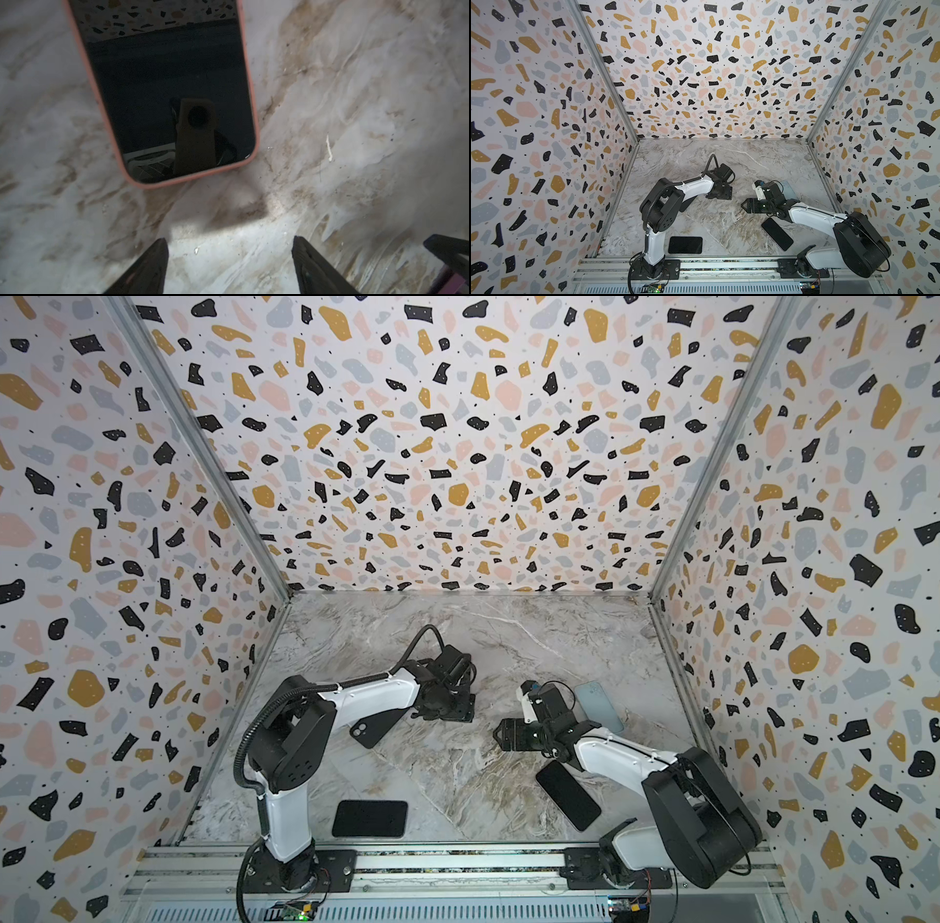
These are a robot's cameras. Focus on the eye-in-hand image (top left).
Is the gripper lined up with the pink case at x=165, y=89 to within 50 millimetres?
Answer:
no
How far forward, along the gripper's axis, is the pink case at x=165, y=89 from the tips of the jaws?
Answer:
approx. 23 millimetres
